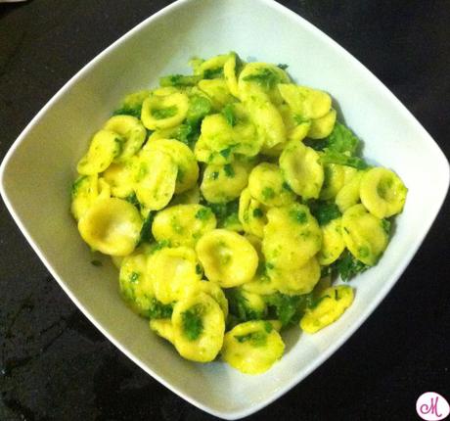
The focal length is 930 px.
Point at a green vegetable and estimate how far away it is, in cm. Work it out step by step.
Location: (339, 148)
Opposite edges: (309, 140), (367, 164)
Apparent span = √((367 − 309)² + (164 − 140)²) = 63 px
True span ≈ 2.7 cm
Distance = focal length × true span / apparent span = 930 × 2.7 / 63 = 39.9 cm
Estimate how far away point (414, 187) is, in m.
0.389
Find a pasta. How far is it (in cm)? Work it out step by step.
Location: (232, 208)
Opposite edges: (94, 134), (355, 275)
Apparent span = √((355 − 94)² + (275 − 134)²) = 297 px
True span ≈ 12.4 cm
Distance = focal length × true span / apparent span = 930 × 12.4 / 297 = 38.8 cm
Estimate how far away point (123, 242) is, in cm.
39.2
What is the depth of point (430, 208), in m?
0.375
